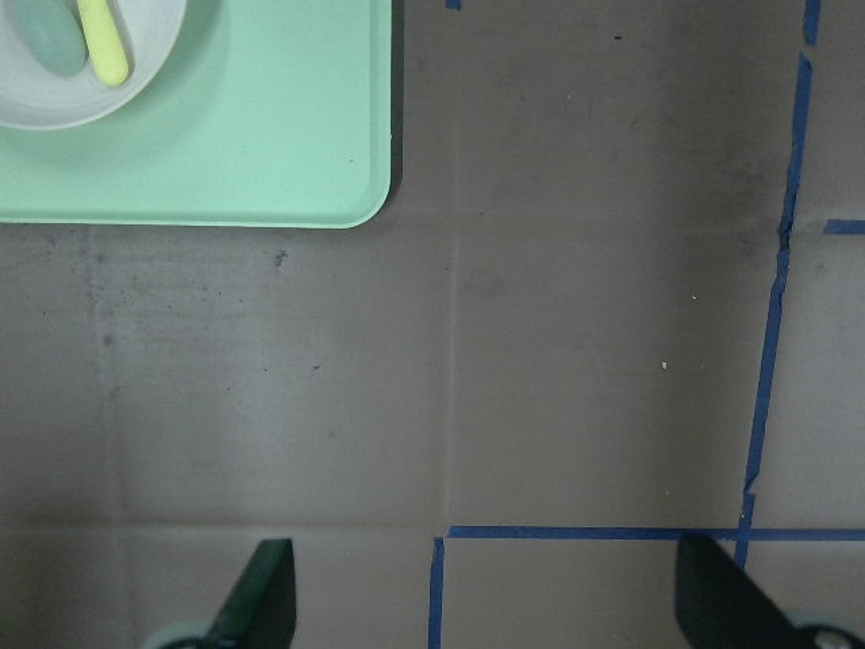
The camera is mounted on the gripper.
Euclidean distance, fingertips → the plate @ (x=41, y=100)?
~41.9 cm.
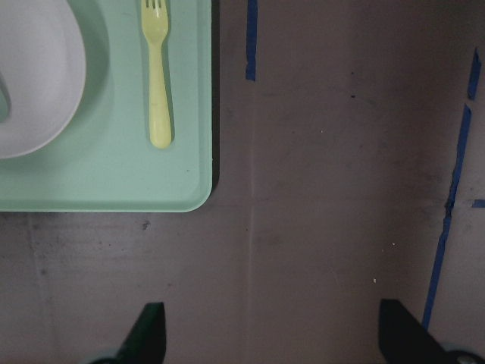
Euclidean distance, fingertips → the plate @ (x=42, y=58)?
~33.5 cm.
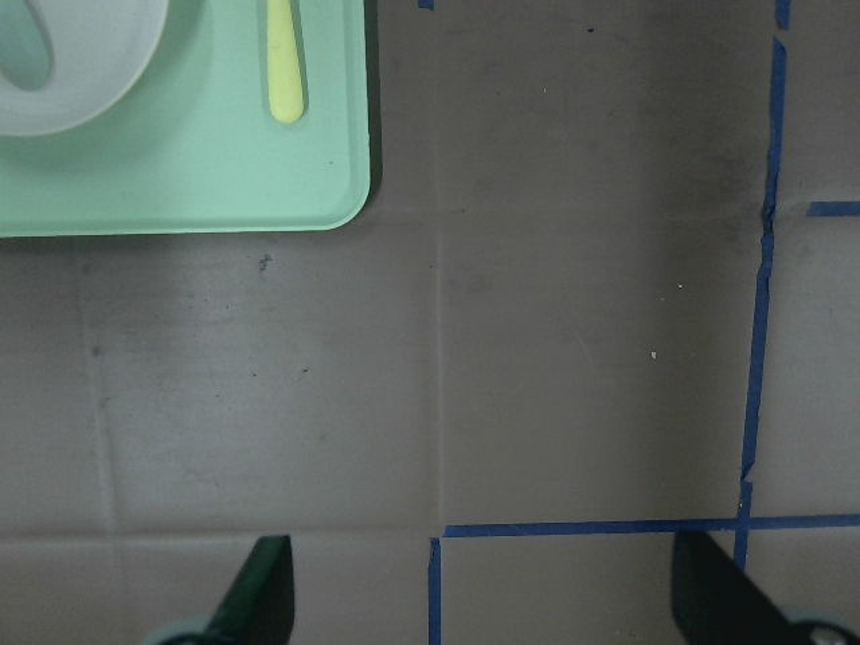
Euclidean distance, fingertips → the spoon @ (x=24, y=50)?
~43.9 cm.
